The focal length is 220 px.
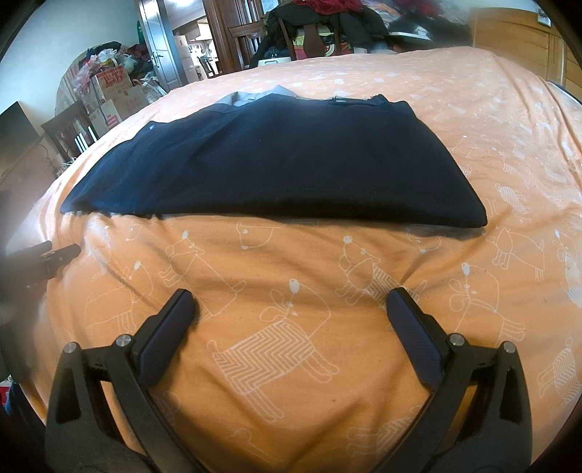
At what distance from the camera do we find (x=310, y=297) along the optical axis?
0.10 meters

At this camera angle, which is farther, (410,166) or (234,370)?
(410,166)

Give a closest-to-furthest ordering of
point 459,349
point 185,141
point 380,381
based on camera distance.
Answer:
1. point 459,349
2. point 380,381
3. point 185,141

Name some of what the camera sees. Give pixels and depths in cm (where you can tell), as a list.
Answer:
- navy blue garment [284,163]: 16.2 cm
- orange bedspread [276,262]: 11.5 cm
- pale grey-blue collar [250,97]

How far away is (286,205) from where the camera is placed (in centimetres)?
13.6

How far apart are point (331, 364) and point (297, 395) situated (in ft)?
0.07

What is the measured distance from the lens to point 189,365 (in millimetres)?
82

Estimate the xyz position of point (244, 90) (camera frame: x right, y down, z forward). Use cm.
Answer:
(-10.9, -34.5, 45.7)

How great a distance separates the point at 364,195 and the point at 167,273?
0.13 metres

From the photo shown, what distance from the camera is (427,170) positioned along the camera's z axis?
0.439 ft

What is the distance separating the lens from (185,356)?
3.36 inches

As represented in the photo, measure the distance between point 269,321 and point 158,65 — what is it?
8.425 ft

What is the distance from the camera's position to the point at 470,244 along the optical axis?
0.11 m

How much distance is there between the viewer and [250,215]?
0.468 ft

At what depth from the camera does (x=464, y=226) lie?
11.1 centimetres

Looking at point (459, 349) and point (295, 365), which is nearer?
point (459, 349)

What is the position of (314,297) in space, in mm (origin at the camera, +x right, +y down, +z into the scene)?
(12, 31, 102)

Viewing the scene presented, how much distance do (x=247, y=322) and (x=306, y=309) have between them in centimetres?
2.9
